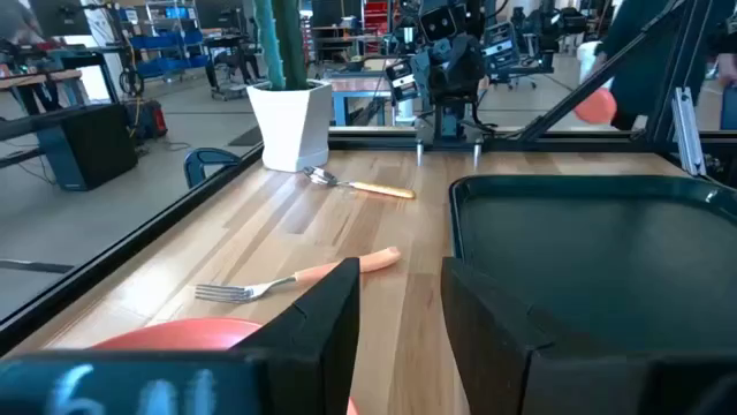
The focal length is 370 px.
* **shift to point the gripper at the plate at (x=174, y=338) (millimetres; count left and down as positive):** (+159, +130)
* **the plate at (x=174, y=338) forward offset from fingertips along the gripper's axis (millimetres):** 132
